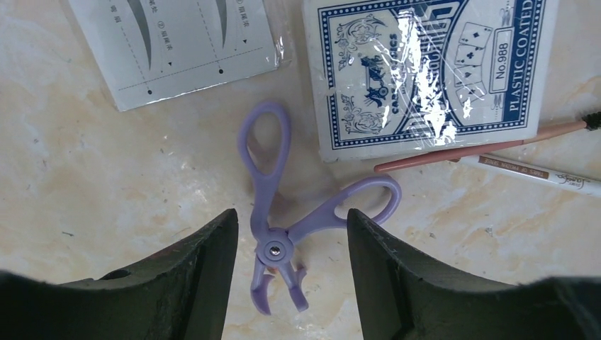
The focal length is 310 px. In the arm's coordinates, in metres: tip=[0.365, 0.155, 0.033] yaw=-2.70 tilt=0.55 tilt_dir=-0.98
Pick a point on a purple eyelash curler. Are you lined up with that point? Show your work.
Purple eyelash curler: at (273, 249)
Spot straight below the gripper: (295, 202)
Error right in the picture ~ -0.009 m
Error up in the picture ~ -0.020 m
Picture right, in the arm's axes = (cos(yaw), sin(yaw)) = (cos(-2.70), sin(-2.70)) = (-0.904, -0.427)
Picture up, in the arm's axes = (-sin(yaw), cos(yaw)) = (0.427, -0.904)
Move = error right * picture right + error up * picture up = -0.009 * (-0.904, -0.427) + (-0.020) * (0.427, -0.904) = (0.000, 0.022) m
New position = tip + move = (0.365, 0.155) + (0.000, 0.022) = (0.365, 0.177) m
Distance to move = sqrt(0.000**2 + 0.022**2) = 0.022 m
Lined up (within 0.02 m)? 0.022 >= 0.02, so no
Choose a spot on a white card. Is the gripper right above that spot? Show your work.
White card: at (177, 42)
Spot straight below the gripper: (295, 202)
Error right in the picture ~ -0.052 m
Error up in the picture ~ 0.077 m
Picture right, in the arm's axes = (cos(yaw), sin(yaw)) = (cos(-2.70), sin(-2.70)) = (-0.904, -0.427)
Picture up, in the arm's axes = (-sin(yaw), cos(yaw)) = (0.427, -0.904)
Move = error right * picture right + error up * picture up = -0.052 * (-0.904, -0.427) + 0.077 * (0.427, -0.904) = (0.080, -0.047) m
New position = tip + move = (0.365, 0.155) + (0.080, -0.047) = (0.445, 0.108) m
Distance to move = sqrt(0.080**2 + (-0.047)**2) = 0.093 m
Lined up (within 0.02 m)? 0.093 >= 0.02, so no
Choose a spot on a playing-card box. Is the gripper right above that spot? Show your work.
Playing-card box: at (425, 71)
Spot straight below the gripper: (295, 202)
Error right in the picture ~ 0.052 m
Error up in the picture ~ 0.066 m
Picture right, in the arm's axes = (cos(yaw), sin(yaw)) = (cos(-2.70), sin(-2.70)) = (-0.904, -0.427)
Picture up, in the arm's axes = (-sin(yaw), cos(yaw)) = (0.427, -0.904)
Move = error right * picture right + error up * picture up = 0.052 * (-0.904, -0.427) + 0.066 * (0.427, -0.904) = (-0.019, -0.082) m
New position = tip + move = (0.365, 0.155) + (-0.019, -0.082) = (0.346, 0.073) m
Distance to move = sqrt((-0.019)**2 + (-0.082)**2) = 0.084 m
Lined up (within 0.02 m)? 0.084 >= 0.02, so no
